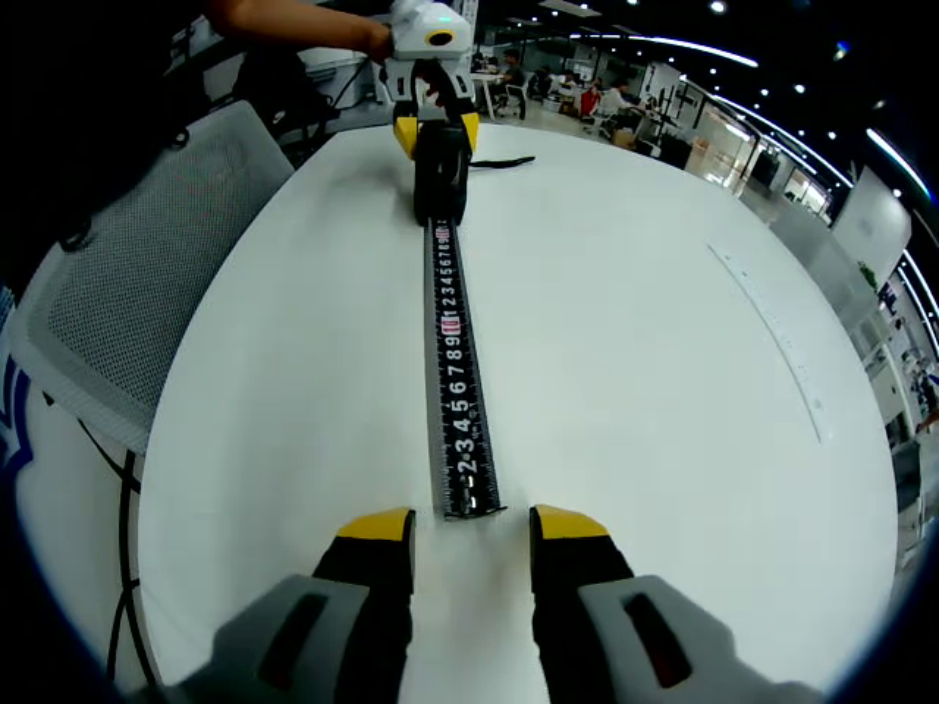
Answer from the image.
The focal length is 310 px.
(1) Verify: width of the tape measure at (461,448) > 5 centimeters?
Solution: No
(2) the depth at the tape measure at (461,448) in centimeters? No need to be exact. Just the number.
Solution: 13
